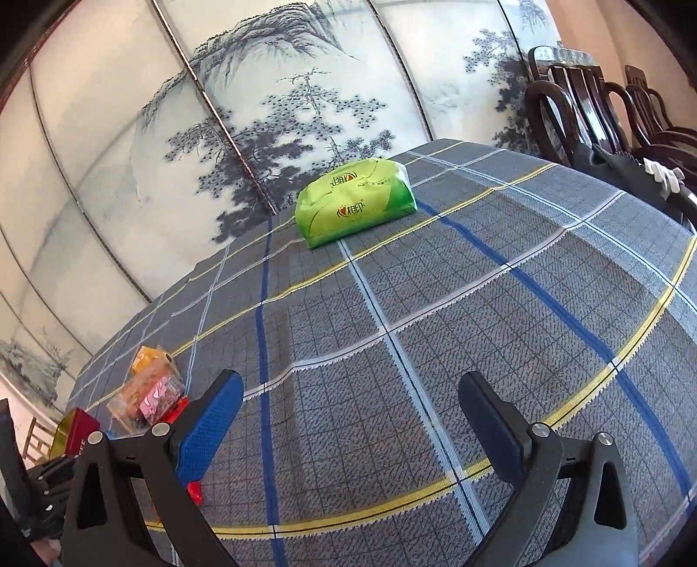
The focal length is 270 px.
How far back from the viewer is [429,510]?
0.298 ft

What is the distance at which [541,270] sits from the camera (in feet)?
0.523

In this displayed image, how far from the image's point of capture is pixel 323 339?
20.2 centimetres

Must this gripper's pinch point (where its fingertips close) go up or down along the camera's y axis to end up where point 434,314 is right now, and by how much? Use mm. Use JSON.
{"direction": "up", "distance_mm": 24}

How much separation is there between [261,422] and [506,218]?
10.68 inches

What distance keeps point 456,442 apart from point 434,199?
0.266 m

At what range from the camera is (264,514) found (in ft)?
0.373

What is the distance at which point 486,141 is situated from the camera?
0.700m

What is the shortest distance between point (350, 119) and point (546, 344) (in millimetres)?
670

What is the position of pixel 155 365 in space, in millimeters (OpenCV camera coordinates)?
(-221, 80, 239)

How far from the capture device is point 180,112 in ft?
1.412

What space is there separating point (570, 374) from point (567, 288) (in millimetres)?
65

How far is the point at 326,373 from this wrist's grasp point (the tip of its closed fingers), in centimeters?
5.3

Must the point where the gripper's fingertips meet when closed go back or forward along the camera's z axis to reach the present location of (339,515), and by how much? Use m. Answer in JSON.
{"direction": "back", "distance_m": 0.027}

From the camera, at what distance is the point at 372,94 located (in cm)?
55.7

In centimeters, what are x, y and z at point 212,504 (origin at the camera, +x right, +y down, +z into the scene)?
(-9.5, 14.5, 12.6)

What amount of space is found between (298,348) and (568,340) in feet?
0.609

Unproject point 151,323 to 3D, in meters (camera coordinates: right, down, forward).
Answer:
(-0.396, 0.056, 0.427)

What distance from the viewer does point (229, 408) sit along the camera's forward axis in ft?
0.298

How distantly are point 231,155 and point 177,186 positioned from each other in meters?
0.165

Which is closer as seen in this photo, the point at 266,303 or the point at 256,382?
the point at 256,382

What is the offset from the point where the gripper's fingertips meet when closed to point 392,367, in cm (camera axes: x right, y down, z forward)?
(2.5, 0.8, 3.2)

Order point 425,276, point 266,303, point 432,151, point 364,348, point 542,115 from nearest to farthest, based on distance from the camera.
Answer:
1. point 364,348
2. point 425,276
3. point 266,303
4. point 432,151
5. point 542,115

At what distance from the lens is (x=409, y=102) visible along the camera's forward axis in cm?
59.3

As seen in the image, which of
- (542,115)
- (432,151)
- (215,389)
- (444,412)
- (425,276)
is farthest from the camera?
(542,115)

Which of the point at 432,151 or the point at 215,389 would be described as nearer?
the point at 215,389

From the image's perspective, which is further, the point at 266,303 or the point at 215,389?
the point at 266,303
